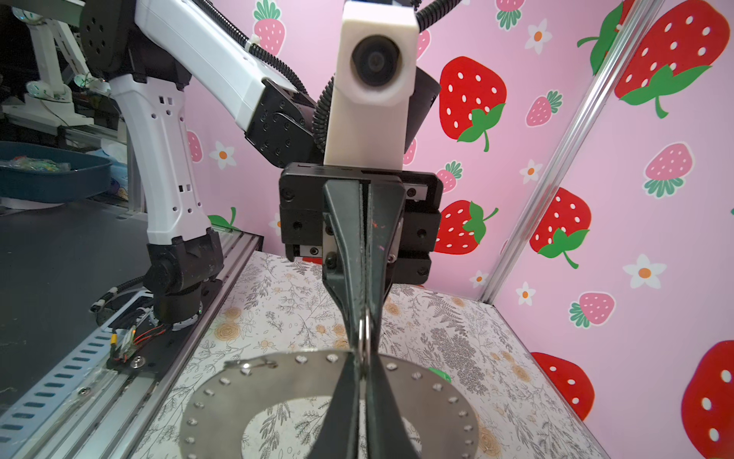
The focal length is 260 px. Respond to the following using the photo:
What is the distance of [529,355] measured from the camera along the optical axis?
0.634 m

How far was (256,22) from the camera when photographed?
0.558m

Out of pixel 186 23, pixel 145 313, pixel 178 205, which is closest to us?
pixel 186 23

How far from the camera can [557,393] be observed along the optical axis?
555 millimetres

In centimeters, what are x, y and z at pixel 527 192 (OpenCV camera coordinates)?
(47.2, -8.2, 73.5)

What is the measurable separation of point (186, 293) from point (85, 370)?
13.0 cm

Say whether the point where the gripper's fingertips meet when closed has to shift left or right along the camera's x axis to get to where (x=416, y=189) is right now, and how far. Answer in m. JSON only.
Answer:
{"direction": "right", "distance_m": 0.036}

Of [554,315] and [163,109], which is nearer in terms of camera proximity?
[163,109]

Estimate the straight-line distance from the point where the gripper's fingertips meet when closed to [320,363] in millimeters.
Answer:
15

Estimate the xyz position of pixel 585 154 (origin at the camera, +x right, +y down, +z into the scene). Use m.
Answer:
(0.565, -0.163, 0.648)

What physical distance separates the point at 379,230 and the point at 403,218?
0.180ft

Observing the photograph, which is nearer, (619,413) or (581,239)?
(619,413)

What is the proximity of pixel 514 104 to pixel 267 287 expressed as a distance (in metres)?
0.723

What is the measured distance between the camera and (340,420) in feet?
0.212

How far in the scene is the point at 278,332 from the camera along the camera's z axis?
1.534 feet

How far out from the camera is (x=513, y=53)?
23.81 inches

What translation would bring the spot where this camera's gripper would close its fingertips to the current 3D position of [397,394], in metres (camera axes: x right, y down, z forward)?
(0.014, 0.010, 0.003)

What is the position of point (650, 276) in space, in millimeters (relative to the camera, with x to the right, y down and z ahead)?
(538, 93, 480)

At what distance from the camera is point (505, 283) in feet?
2.622

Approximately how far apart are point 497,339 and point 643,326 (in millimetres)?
267

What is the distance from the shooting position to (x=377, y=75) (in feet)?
0.397

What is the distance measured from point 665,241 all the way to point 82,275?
3.406 ft

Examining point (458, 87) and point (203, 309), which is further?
point (458, 87)

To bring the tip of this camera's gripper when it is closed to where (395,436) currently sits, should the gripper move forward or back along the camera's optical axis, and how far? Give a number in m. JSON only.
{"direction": "back", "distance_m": 0.034}

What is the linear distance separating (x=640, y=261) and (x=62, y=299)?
100.6cm

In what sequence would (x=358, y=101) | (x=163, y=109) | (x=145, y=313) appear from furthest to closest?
(x=145, y=313)
(x=163, y=109)
(x=358, y=101)

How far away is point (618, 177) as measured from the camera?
1.860 ft
